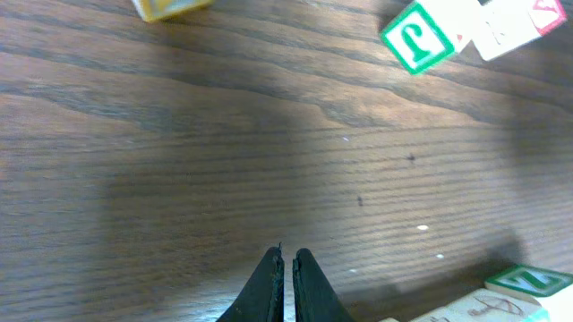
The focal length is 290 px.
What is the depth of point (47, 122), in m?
0.10
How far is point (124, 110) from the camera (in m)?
0.11
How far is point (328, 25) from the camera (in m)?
0.14
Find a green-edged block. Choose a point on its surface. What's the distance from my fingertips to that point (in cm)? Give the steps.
Where the fingertips would meet: at (285, 264), depth ≈ 9.5 cm
Green-edged block: at (416, 40), depth ≈ 14.0 cm
Forward = object depth - fingertip depth = 14.0 - 9.5 = 4.5 cm
Right of the fingertips ≈ 6.3 cm
Down from the fingertips ≈ -9.2 cm
Total distance = sqrt(forward^2 + right^2 + down^2) = sqrt(4.5^2 + 6.3^2 + (-9.2)^2) = 12.0 cm
